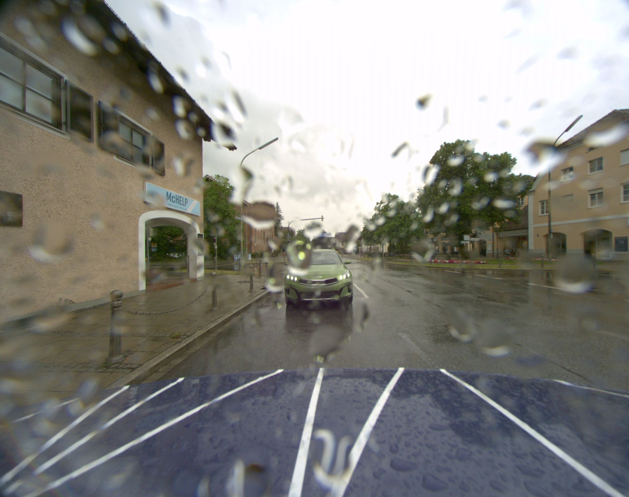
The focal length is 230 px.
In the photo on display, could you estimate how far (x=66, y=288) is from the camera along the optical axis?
5.38 metres

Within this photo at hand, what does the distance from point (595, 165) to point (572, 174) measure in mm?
1835

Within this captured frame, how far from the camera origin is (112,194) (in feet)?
21.3

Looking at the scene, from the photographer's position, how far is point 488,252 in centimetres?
3309

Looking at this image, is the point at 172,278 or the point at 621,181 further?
the point at 621,181

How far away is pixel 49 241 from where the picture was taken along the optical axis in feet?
16.7

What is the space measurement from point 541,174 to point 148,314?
3632 cm

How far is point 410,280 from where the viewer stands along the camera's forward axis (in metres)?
11.2

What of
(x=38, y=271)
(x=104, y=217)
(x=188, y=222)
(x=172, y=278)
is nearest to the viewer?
(x=38, y=271)

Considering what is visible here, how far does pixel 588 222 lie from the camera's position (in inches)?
823

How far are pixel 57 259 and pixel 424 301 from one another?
8.95 m

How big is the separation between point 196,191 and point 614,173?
32.1 metres

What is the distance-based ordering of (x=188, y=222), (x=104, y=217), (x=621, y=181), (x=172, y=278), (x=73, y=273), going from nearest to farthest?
(x=73, y=273) < (x=104, y=217) < (x=188, y=222) < (x=172, y=278) < (x=621, y=181)

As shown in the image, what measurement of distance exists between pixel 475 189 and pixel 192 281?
25164 millimetres

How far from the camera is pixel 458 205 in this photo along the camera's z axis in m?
24.0

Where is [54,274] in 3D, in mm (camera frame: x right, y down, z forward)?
(-5465, 541, 5172)

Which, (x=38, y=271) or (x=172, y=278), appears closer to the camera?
(x=38, y=271)

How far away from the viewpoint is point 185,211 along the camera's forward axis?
9.48m

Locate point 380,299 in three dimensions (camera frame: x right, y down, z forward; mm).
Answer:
(2091, 1606, 7312)

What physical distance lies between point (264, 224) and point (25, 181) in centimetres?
5210

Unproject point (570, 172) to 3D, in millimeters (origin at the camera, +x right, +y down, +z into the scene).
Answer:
(27847, -8200, 24469)

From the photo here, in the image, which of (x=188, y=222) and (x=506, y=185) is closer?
(x=188, y=222)

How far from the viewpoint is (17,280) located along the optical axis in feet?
15.1
